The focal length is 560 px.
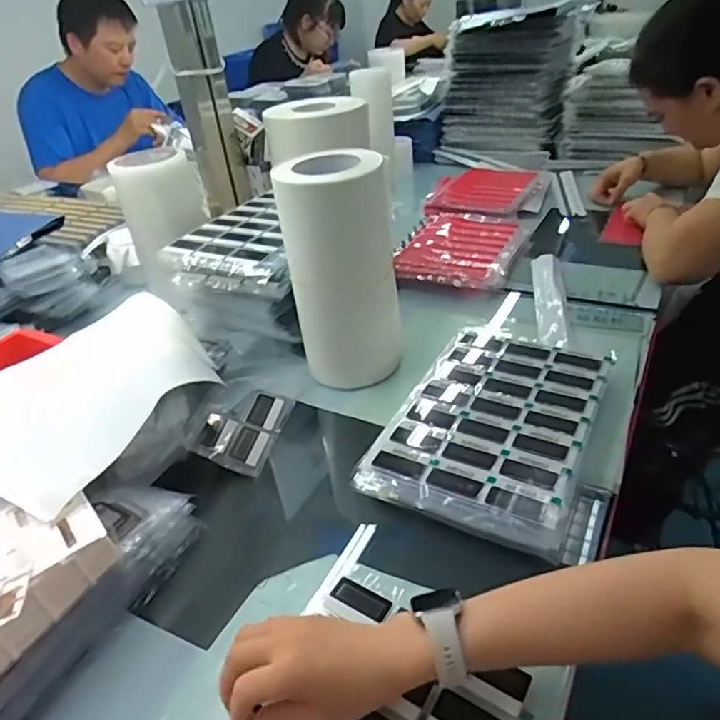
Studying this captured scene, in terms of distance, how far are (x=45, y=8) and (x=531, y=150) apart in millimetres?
1643

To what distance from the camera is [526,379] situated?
0.681 metres

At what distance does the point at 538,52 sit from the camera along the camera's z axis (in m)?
1.512

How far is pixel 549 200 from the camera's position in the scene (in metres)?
1.296

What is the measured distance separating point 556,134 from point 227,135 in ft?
3.317

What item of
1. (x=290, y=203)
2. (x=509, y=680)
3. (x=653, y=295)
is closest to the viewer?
(x=509, y=680)

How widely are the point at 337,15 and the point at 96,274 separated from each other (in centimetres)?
201.4

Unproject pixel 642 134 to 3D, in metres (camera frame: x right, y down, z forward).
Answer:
(0.818, -0.653, 1.613)

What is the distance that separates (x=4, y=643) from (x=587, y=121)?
177.2 centimetres

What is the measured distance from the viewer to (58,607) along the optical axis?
45.1cm

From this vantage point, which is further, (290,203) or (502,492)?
(290,203)

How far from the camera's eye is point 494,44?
152.7 cm

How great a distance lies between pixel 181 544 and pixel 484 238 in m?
0.748

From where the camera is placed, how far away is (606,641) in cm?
37.1

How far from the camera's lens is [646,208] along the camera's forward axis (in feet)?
3.724

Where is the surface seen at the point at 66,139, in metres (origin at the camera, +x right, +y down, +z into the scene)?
(-0.920, -0.690, 1.747)

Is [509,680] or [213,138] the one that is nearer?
[509,680]

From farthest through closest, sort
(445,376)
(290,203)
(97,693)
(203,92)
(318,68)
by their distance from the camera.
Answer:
1. (318,68)
2. (203,92)
3. (445,376)
4. (290,203)
5. (97,693)

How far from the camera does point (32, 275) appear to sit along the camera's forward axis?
872 millimetres

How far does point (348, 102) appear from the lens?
1092mm

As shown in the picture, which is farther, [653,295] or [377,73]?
[377,73]

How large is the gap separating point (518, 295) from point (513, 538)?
0.481 meters

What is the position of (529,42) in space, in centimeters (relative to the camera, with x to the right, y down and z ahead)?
(45.3, -85.1, 149.4)
